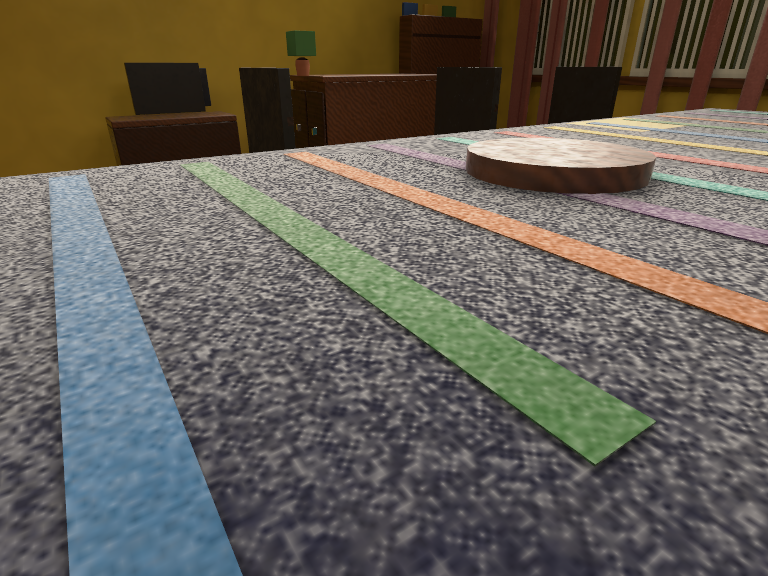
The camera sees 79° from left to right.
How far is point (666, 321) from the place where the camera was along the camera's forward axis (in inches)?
17.93

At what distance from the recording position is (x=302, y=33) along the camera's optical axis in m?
3.720

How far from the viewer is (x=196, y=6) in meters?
4.089

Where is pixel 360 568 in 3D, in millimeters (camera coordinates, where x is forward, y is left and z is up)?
(232, 12, -141)

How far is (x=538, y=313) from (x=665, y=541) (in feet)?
0.820

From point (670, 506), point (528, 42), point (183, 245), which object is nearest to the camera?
point (670, 506)

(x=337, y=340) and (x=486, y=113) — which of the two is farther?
(x=486, y=113)

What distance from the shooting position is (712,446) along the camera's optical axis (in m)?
0.306

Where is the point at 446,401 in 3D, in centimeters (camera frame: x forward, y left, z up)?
(34.7, -4.7, -8.5)

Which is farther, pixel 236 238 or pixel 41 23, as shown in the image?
pixel 41 23

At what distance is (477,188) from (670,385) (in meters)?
0.648

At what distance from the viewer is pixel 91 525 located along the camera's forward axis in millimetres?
249

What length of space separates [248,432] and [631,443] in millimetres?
258

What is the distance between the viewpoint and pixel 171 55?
13.508 ft

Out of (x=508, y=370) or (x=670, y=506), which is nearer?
(x=670, y=506)

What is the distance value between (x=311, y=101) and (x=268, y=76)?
2234 millimetres

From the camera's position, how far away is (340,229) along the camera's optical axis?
71.1 centimetres

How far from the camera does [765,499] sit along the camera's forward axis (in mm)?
269

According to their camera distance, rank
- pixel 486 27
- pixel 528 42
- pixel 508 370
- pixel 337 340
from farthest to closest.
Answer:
pixel 486 27 > pixel 528 42 > pixel 337 340 > pixel 508 370

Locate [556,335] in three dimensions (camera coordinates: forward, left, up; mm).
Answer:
(432, -161, -44)

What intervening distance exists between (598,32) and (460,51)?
1418 millimetres

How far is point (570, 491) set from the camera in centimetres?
27.4

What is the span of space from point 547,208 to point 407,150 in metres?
0.631
